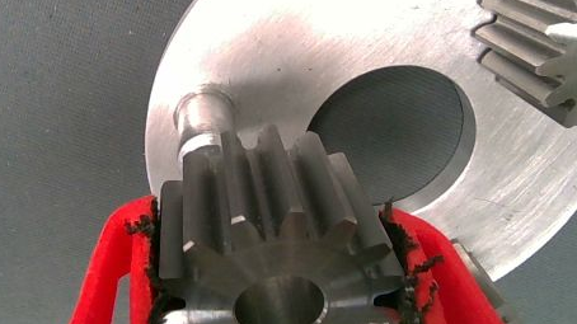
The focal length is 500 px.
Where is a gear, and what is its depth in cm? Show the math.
Position in the image: (277, 258)
Endpoints: (160, 265), (389, 243)
Span in pixels = sqrt((389 - 160)^2 + (265 - 243)^2) = 230 px
Actual span ≈ 3.6 cm
Distance = focal length * actual span / span in pixels = 500 * 3.6 / 230 = 7.8 cm
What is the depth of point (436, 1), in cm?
12.4
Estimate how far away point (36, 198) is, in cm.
15.2
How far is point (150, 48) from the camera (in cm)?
13.5
